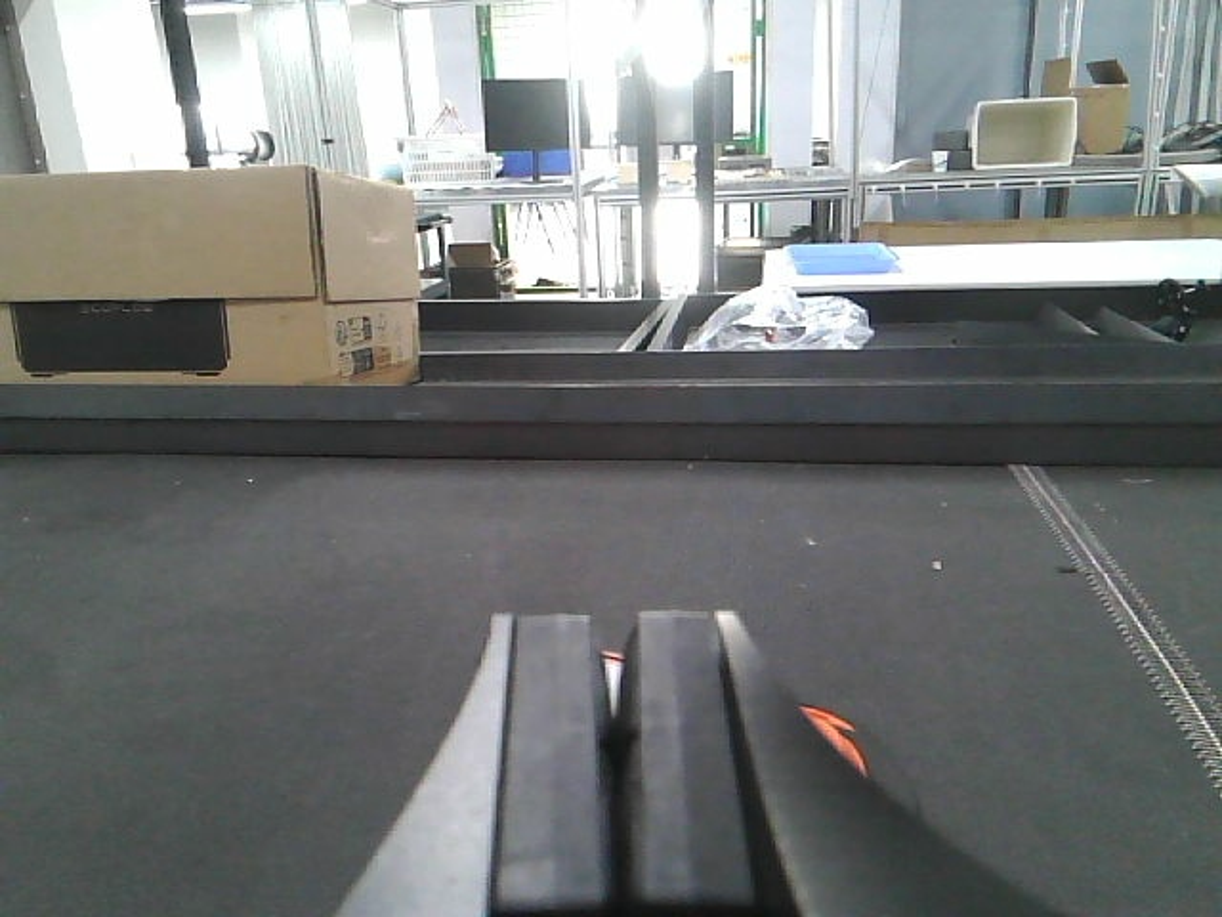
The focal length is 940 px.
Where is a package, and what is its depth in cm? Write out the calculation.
Position in the image: (766, 316)
Edges: (709, 319), (867, 319)
Size in the image = 867 - 709 = 158 px
Actual size ≈ 27.7 cm
Depth = focal length × actual size / size in the image = 940 × 27.7 / 158 = 164.8 cm
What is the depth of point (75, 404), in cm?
102.3
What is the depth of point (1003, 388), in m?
0.856
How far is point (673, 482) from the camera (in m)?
0.877
